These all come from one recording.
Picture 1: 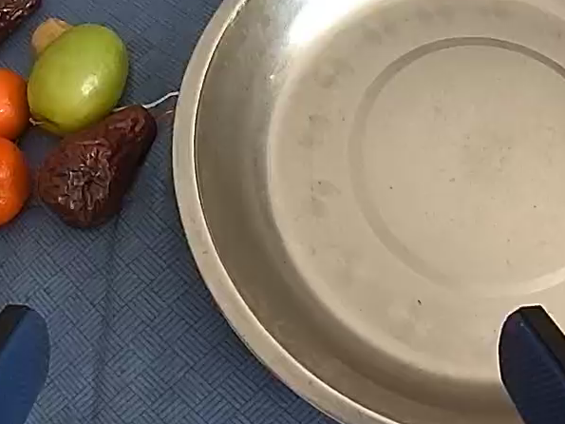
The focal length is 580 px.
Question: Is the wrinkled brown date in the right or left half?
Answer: Left.

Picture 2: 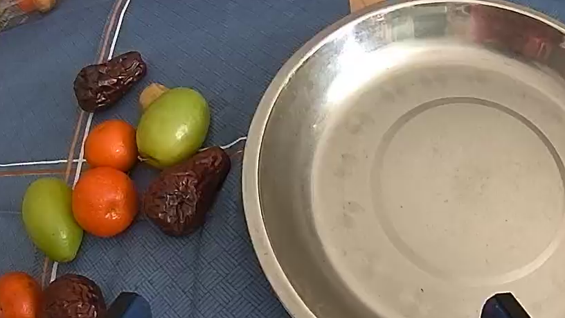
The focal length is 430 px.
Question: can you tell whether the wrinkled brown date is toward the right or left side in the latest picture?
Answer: Left.

